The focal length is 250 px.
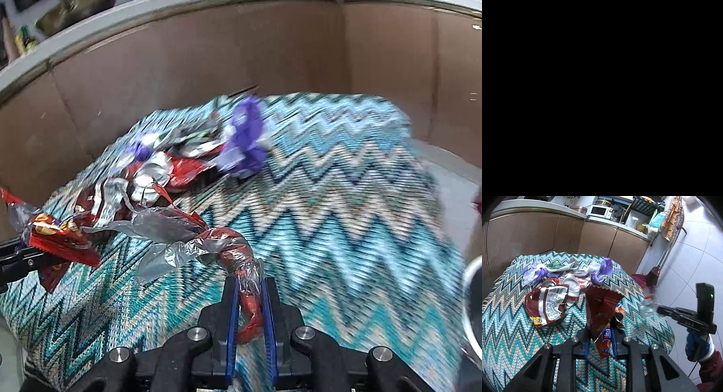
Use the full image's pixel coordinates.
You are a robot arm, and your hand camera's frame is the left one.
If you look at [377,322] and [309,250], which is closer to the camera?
[377,322]

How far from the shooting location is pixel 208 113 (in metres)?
0.533

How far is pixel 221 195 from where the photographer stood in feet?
0.951

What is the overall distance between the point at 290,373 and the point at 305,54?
1.065m

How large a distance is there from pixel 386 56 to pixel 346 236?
1.098 metres

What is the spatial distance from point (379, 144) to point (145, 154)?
1.127ft

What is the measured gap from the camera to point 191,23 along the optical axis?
59.3 centimetres

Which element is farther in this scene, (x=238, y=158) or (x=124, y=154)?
(x=124, y=154)

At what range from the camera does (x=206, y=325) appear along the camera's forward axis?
82 millimetres

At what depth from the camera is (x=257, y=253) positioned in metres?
0.212

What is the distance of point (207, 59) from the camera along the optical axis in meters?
0.679

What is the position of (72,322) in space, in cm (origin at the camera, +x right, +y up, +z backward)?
(-17.5, -12.3, -19.0)

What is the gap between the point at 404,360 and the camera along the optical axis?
0.110 metres

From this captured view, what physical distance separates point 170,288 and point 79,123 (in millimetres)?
559

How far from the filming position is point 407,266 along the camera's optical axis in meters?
0.161

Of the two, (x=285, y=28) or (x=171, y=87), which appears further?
(x=285, y=28)

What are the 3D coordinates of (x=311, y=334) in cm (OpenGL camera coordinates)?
(2.3, -4.6, -7.3)

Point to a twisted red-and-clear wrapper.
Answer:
(212, 251)
